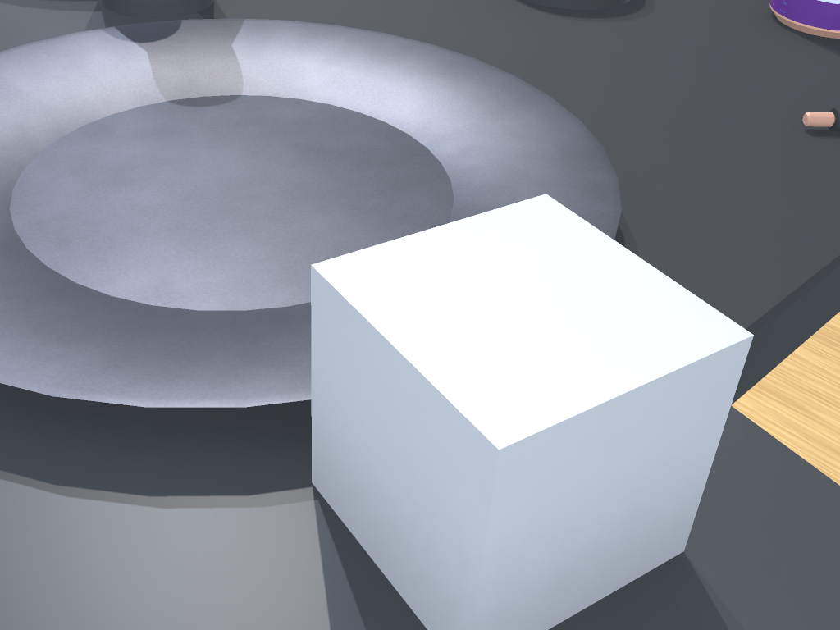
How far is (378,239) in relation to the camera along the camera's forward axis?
0.293 m

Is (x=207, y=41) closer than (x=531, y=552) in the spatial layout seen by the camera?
No

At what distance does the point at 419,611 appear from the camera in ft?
0.622

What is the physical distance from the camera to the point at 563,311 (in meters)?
0.177

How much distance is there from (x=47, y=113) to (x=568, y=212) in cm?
20.9

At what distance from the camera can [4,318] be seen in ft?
0.784

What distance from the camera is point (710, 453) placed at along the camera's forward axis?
0.625ft

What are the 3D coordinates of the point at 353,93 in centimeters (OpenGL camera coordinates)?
(-2.5, 8.2, -36.8)

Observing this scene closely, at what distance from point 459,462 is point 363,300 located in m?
0.035

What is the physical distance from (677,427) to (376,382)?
54 millimetres

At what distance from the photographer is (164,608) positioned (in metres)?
0.189

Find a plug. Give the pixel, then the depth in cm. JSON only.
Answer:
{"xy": [824, 119], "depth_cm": 37.9}

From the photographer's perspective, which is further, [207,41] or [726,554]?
[207,41]

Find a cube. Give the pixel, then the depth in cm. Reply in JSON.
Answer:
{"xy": [514, 413], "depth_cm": 15.5}

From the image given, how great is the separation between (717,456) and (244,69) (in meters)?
0.233

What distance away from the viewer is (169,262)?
27.6cm

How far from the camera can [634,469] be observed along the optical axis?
0.176 metres

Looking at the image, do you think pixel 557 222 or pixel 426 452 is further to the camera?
pixel 557 222

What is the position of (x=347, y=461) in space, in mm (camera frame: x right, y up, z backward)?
(-14, -29, -198)
